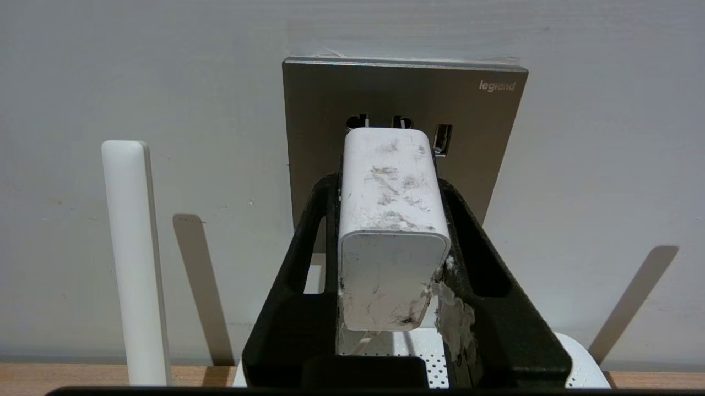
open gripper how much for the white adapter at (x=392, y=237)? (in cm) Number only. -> 2.7
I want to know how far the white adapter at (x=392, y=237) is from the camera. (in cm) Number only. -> 8.9
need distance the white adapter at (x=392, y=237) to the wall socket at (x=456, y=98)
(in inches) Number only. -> 2.5
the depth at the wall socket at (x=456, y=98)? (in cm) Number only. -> 12.4
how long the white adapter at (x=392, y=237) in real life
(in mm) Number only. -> 65
